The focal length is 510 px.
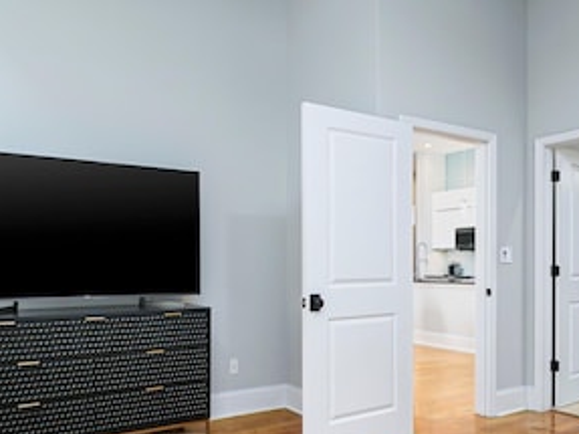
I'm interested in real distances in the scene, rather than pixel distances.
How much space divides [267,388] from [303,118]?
211cm

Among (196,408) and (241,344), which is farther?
(241,344)

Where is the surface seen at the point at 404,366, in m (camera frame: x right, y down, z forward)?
(0.74, 0.98, 3.21)

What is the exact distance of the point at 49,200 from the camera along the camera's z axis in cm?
294

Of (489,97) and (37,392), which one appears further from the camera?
(489,97)

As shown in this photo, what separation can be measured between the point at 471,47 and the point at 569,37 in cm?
77

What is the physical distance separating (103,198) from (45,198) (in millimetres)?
325

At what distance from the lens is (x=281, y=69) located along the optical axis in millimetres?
4230

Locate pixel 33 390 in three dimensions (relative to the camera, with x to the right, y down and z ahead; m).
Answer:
(-1.37, 0.93, 2.62)

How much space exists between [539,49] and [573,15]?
0.31m

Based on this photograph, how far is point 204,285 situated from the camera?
12.0 ft

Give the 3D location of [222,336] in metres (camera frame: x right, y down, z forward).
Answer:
(-0.49, 0.90, 3.70)

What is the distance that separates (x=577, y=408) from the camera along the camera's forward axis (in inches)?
153

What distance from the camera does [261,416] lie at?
12.0ft

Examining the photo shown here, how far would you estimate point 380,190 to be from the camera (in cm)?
323

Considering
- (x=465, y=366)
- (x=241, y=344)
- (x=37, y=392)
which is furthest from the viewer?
(x=465, y=366)

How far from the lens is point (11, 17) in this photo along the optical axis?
3.17 m

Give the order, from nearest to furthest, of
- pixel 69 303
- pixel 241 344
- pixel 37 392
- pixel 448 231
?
pixel 37 392 < pixel 69 303 < pixel 241 344 < pixel 448 231

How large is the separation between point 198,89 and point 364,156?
1.39m

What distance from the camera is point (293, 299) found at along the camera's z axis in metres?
3.96

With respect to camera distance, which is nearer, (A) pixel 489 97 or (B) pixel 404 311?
(B) pixel 404 311

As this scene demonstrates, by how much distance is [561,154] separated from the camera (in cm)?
411

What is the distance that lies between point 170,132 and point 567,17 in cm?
308
